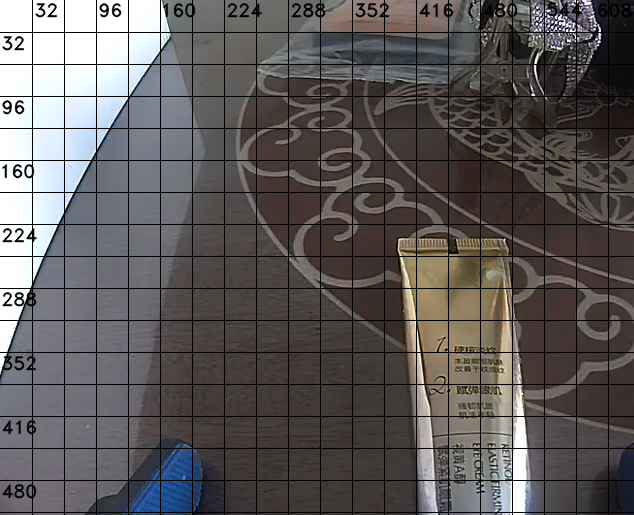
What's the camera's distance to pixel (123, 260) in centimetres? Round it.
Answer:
17 cm
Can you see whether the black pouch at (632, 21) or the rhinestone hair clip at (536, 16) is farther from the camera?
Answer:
the black pouch
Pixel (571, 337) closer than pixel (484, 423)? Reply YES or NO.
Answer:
NO
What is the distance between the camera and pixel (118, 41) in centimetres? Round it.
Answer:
22 cm
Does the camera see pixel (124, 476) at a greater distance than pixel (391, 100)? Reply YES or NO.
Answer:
NO
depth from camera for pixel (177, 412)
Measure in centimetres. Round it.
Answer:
13 cm
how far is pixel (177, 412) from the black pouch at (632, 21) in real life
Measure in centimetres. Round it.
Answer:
24 cm
